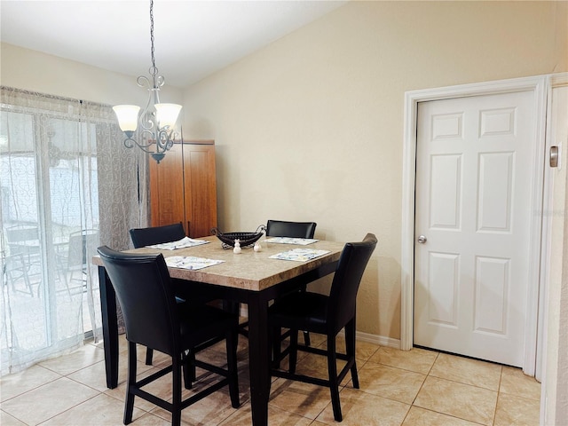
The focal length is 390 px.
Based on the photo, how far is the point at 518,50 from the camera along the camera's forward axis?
2578 millimetres

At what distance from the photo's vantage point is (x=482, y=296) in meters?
2.89

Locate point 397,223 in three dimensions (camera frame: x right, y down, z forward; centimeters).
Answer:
(90, 8, 309)

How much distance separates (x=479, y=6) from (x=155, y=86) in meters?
2.26

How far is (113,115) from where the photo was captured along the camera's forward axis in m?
3.43

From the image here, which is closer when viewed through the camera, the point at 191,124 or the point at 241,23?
the point at 241,23

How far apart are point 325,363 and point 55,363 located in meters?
2.06

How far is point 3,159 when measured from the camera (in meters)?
2.74

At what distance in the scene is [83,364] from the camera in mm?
2941

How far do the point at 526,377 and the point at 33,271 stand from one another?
364 cm

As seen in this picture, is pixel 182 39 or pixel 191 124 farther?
pixel 191 124

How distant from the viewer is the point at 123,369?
2.83 metres

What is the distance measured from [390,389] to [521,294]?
1159 millimetres

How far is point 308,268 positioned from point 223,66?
8.36 feet

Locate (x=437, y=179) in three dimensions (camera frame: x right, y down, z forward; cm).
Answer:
(118, -26, 298)

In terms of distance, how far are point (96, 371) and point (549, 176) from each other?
337 cm

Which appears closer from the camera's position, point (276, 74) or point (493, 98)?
point (493, 98)

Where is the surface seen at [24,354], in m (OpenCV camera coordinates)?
(-1.94, 1.06, 2.90)

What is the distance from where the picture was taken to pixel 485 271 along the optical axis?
2852mm

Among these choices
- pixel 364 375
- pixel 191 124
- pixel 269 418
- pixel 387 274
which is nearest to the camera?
pixel 269 418

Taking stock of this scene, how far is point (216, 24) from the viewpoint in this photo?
3.06 meters

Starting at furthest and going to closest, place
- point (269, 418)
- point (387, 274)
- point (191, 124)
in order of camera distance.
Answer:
point (191, 124), point (387, 274), point (269, 418)

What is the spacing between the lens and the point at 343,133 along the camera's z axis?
3273 mm
